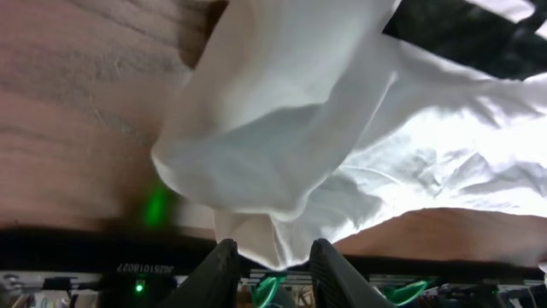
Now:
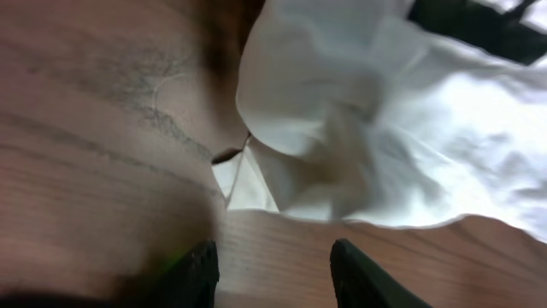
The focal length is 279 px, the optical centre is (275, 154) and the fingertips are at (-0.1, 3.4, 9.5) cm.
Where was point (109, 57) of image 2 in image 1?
[27, 61]
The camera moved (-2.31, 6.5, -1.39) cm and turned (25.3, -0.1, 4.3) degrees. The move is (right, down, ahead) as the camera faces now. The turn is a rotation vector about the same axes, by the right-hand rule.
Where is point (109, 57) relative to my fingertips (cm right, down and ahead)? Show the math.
Match in image 1: (27, 61)
Lens distortion: small
Corrected for the turn = (27, 61) rotated by (-25.3, 0.1, -4.3) degrees = (34, 206)
Disparity in y = 206 - 57 = 149 px
Pixels from centre = 206 - 154 = 52 px
Depth = (focal length × move down - pixels from centre × move ahead) / disparity = (279 × 6.5 - 52 × (-1.39)) / 149 = (1813.5 - (-72.28)) / 149 = 1885.78 / 149 = 12.7 cm
Right of the camera = (x - centre x) × depth / focal length = (109 - 275) × 12.7 / 279 = -7.6 cm
Down from the camera = (y - centre y) × depth / focal length = (57 - 154) × 12.7 / 279 = -4.4 cm
Offset = (right, down, depth) - fingertips = (-7.6, -4.4, 12.7) - (-0.1, 3.4, 9.5) = (-7.5, -7.8, 3.2) cm
Between the fingers? no
